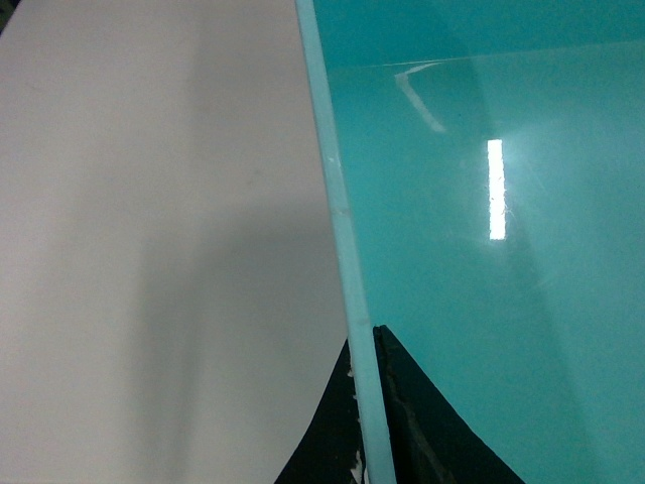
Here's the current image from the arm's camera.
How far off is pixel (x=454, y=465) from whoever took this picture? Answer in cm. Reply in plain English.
The estimated depth of pixel (x=454, y=465) from the camera is 6.1cm.
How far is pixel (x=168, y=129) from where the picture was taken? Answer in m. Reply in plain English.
Seen from the camera, pixel (x=168, y=129) lies at a depth of 0.313m.
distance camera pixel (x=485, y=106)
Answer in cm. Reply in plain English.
Looking through the camera, pixel (x=485, y=106) is about 18.8cm away.
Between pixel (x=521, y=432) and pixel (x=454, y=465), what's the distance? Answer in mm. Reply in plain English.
The straight-line distance between pixel (x=521, y=432) and pixel (x=454, y=465) is 111mm.
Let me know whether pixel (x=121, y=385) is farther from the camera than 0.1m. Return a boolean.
True
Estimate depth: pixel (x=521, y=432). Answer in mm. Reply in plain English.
The distance from the camera to pixel (x=521, y=432) is 152mm.
